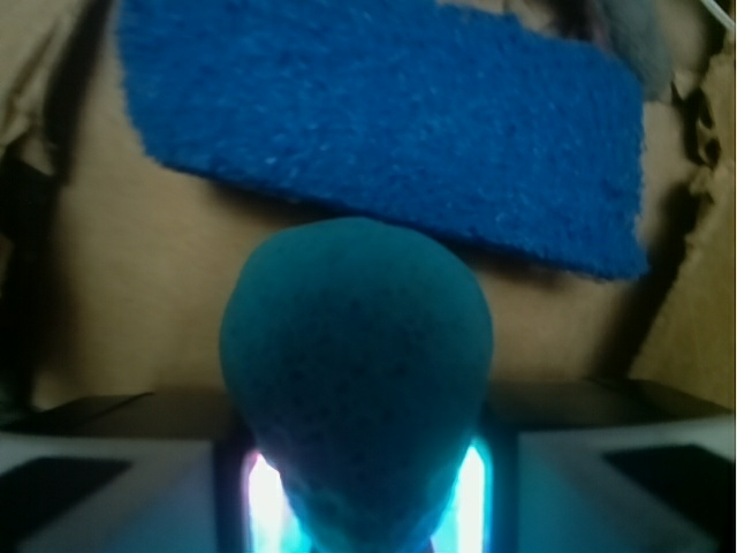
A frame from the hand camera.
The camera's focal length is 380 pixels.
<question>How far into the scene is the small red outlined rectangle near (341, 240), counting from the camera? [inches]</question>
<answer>no small red outlined rectangle in this image</answer>
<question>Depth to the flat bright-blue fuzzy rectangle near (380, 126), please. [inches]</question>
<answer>1.8</answer>
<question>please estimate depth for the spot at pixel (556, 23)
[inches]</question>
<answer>2.3</answer>
